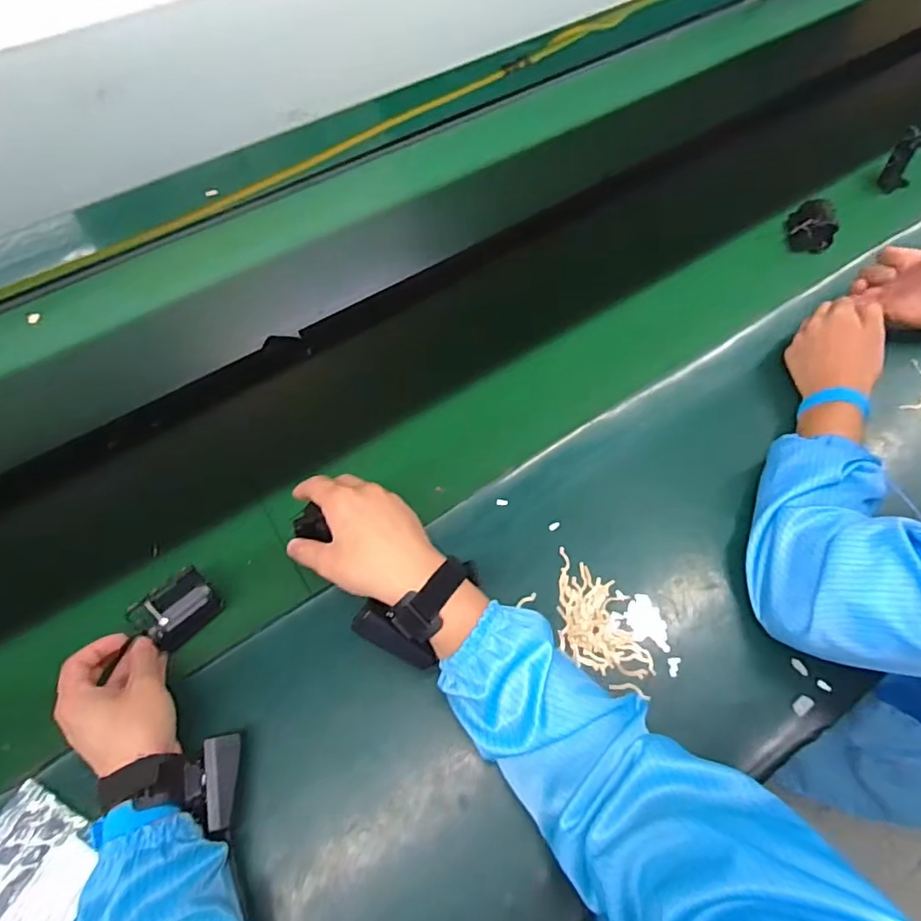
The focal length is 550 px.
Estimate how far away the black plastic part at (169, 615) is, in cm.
51.9
